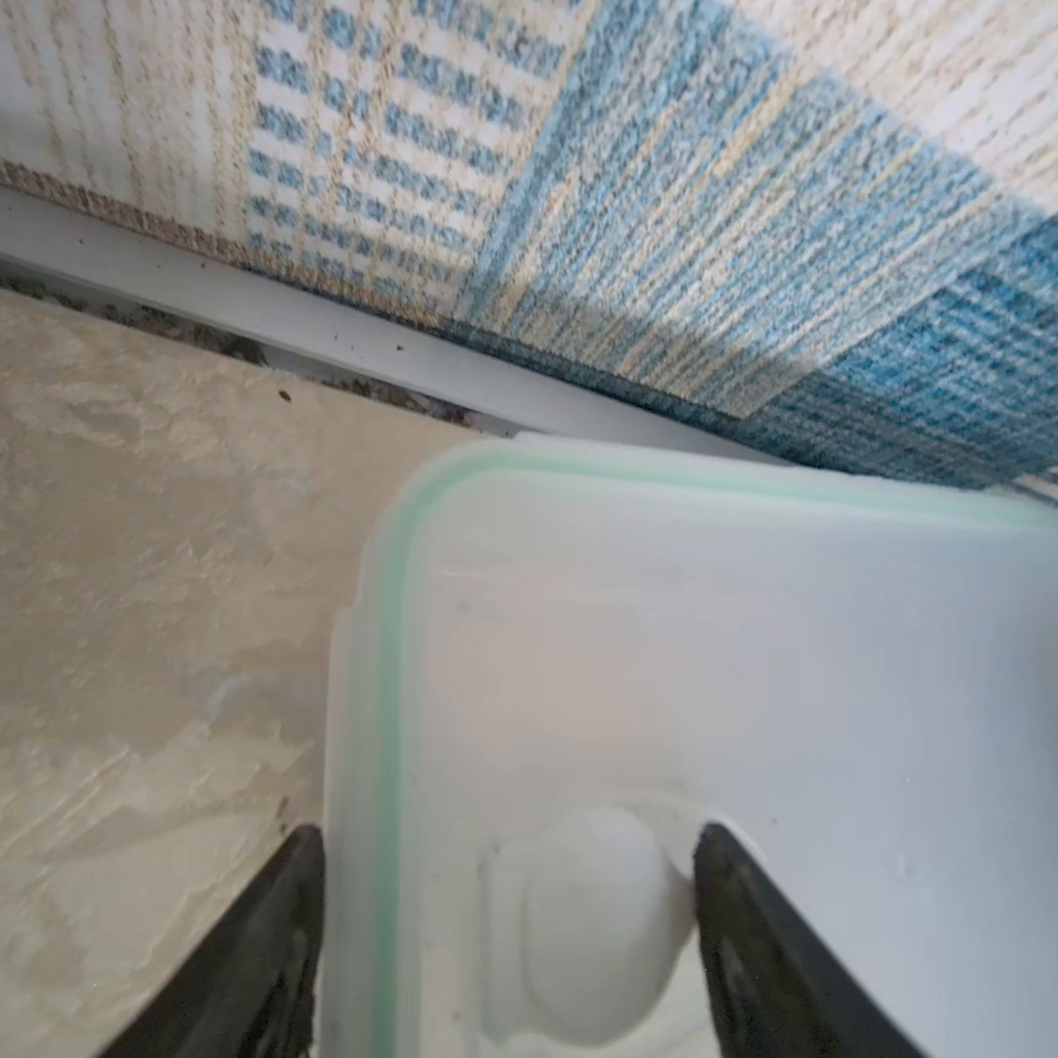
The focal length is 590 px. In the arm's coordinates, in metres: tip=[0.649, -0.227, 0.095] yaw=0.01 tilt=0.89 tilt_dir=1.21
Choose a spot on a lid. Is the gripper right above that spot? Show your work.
Lid: pixel (914, 666)
Going straight down, the gripper lands at: (405, 807)
Offset right in the picture ≈ 0.098 m
Offset up in the picture ≈ 0.030 m
Picture right, in the arm's axes = (cos(yaw), sin(yaw)) = (cos(0.01), sin(0.01)) = (1.000, 0.010)
Picture up, in the arm's axes = (-sin(yaw), cos(yaw)) = (-0.010, 1.000)
Move = offset right × picture right + offset up × picture up = 0.098 × (1.000, 0.010) + 0.030 × (-0.010, 1.000) = (0.098, 0.031) m
Target = tip + move = (0.649, -0.227) + (0.098, 0.031) = (0.747, -0.196) m
Distance to move = √(0.098² + 0.031²) = 0.103 m
Lined up (within 0.02 m)? 0.103 ≥ 0.02, so no
